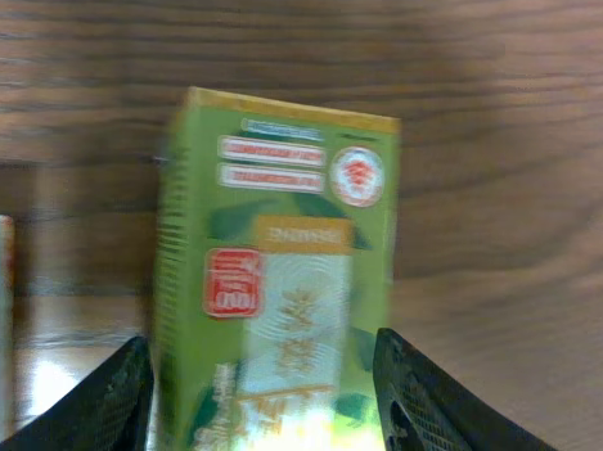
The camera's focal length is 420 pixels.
side shift to align with the green tea carton @ (277, 217) - 0.2 inches to the right.
Hand cam up/down from the tool axis for the green tea carton @ (277, 217) - Up.
the green tea carton @ (277, 217) ahead of fingertips along the gripper's axis - 0.6 inches.
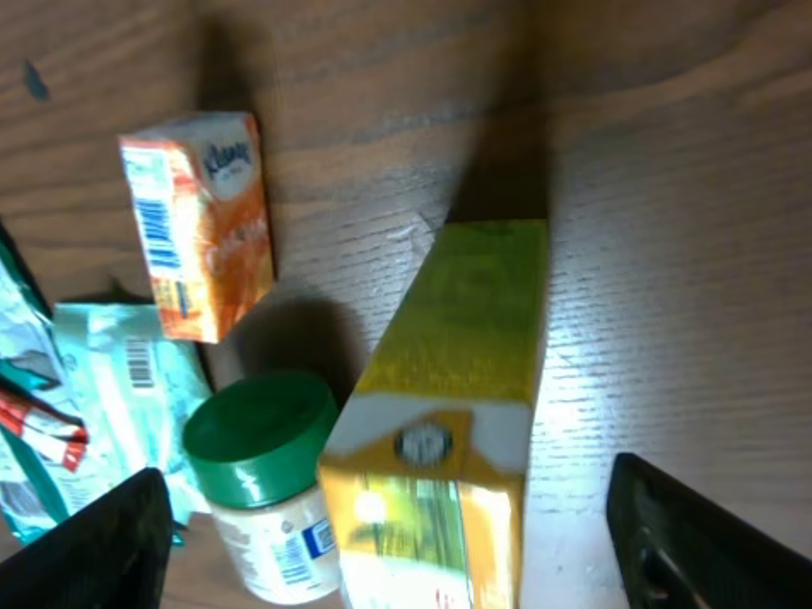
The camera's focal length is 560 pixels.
side shift to align with the box @ (424, 461) - 0.3 inches to the right.
the box @ (424, 461) ahead of fingertips along the gripper's axis - 0.3 inches.
